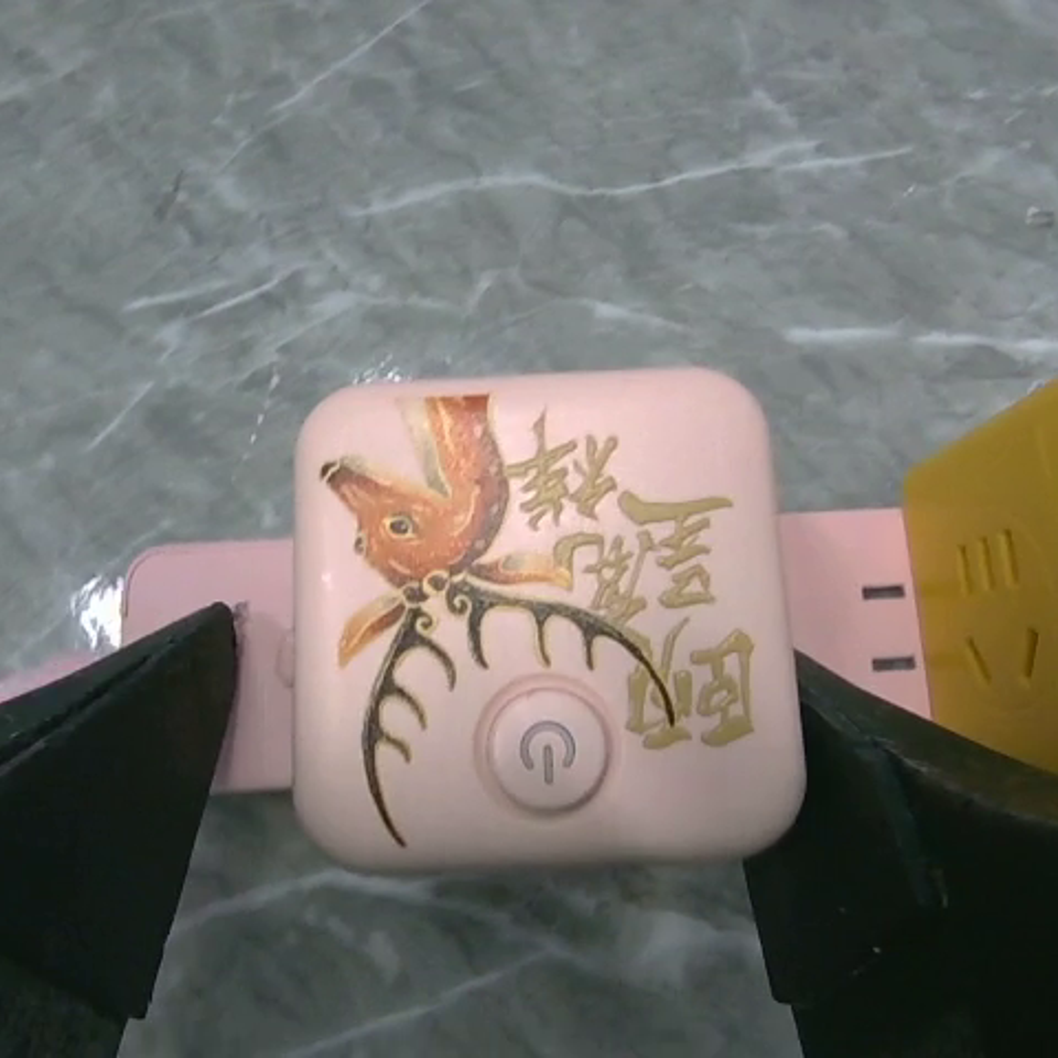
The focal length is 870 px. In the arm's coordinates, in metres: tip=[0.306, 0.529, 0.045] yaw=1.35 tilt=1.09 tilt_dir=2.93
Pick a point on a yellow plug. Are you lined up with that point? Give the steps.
Yellow plug: at (1045, 523)
Spot straight below the gripper: (466, 631)
Error right in the image: about 0.082 m
Error up in the image: about 0.012 m
Image right, in the arm's axes = (cos(yaw), sin(yaw)) = (cos(1.35), sin(1.35)) = (0.219, 0.976)
Image up, in the arm's axes = (-sin(yaw), cos(yaw)) = (-0.976, 0.219)
Move = error right * image right + error up * image up = 0.082 * (0.219, 0.976) + 0.012 * (-0.976, 0.219) = (0.006, 0.083) m
New position = tip + move = (0.306, 0.529) + (0.006, 0.083) = (0.312, 0.612) m
Distance to move = sqrt(0.006^2 + 0.083^2) = 0.083 m
Lined up (within 0.02 m)? 0.083 >= 0.02, so no
